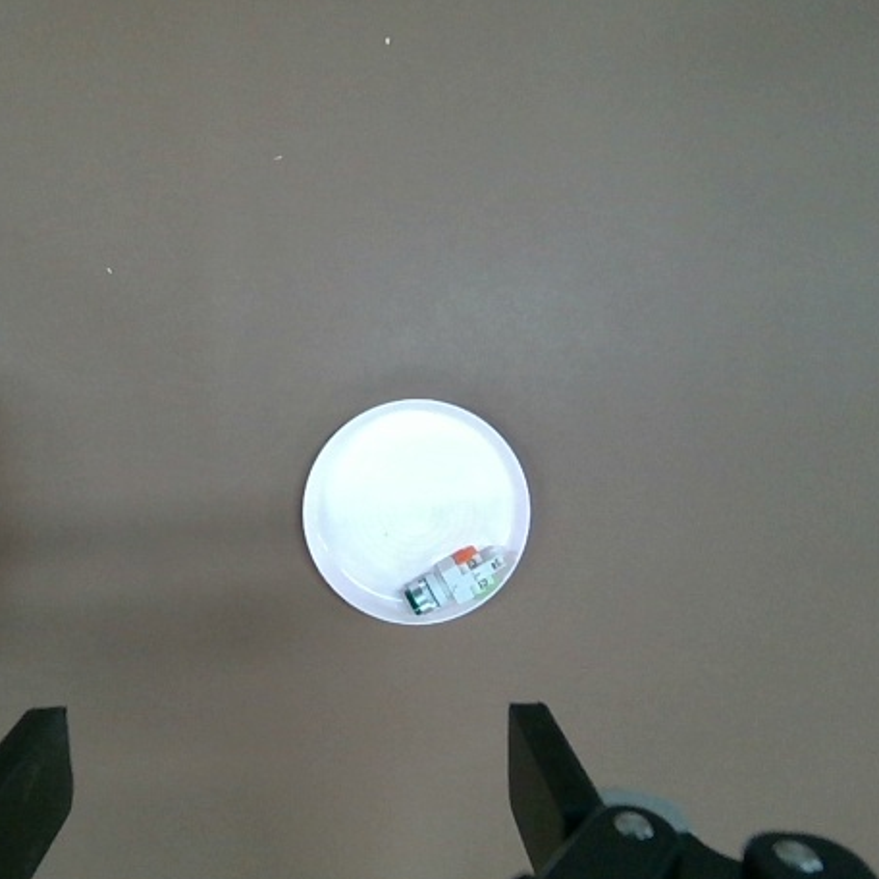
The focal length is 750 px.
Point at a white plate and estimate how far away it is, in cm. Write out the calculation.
Position in the image: (417, 482)
Edge pixels: (303, 511), (529, 511)
Size in pixels = 529 - 303 = 226 px
Actual size ~ 18.5 cm
Depth = focal length * actual size / size in pixels = 750 * 18.5 / 226 = 61.4 cm
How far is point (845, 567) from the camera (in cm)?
61.9
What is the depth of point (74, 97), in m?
0.61
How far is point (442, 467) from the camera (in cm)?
61.9
